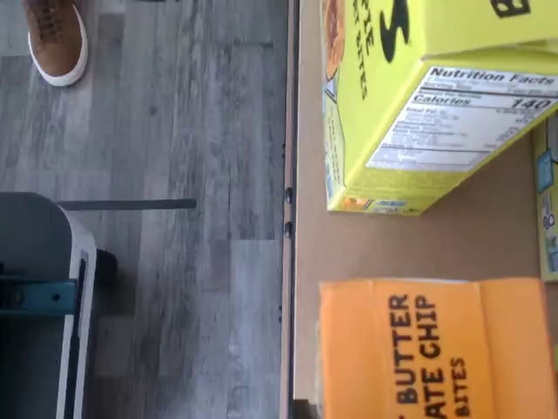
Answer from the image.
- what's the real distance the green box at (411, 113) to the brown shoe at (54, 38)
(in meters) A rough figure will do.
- approximately 1.06 m
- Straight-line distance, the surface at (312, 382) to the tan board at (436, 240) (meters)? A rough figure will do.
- approximately 0.09 m
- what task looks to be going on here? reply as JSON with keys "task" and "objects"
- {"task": "handling or arranging packaged snacks on a tan surface", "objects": ["yellow-green box", "orange package"]}
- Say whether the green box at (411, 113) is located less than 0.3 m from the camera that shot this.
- yes
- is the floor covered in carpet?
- no, wood-look planks
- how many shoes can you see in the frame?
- just one
